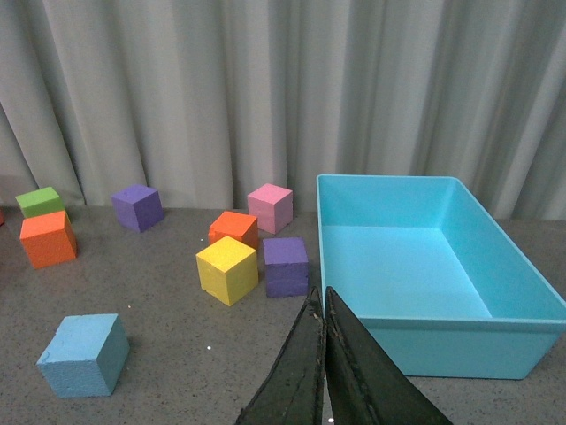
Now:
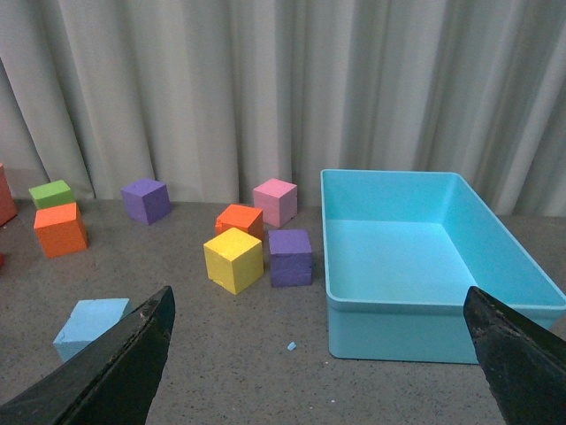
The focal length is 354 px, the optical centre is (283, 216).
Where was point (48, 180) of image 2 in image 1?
[36, 186]
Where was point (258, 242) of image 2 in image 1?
[253, 251]
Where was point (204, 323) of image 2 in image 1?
[197, 337]
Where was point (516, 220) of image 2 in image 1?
[516, 225]
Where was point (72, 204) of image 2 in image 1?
[61, 213]
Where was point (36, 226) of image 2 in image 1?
[23, 236]
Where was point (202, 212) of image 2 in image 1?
[196, 218]
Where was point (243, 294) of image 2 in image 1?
[237, 305]
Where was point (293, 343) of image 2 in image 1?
hidden
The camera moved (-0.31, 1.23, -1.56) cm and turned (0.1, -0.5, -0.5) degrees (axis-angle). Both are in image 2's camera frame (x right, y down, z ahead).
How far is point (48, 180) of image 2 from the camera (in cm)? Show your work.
In image 1: (36, 186)
Lens distortion: small
With the camera's turn undone = (36, 186) rotated by (-0.1, 0.5, 0.5) degrees = (41, 185)
Shift in x = 41 − 48 = -7 px, too small to triangulate
Depth ≈ 72.4 cm
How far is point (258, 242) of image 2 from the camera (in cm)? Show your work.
In image 1: (253, 251)
Lens distortion: small
With the camera's turn undone = (253, 251) rotated by (-0.1, 0.5, 0.5) degrees = (256, 251)
Shift in y = 251 − 242 = 9 px, too small to triangulate
Depth ≈ 49.4 cm
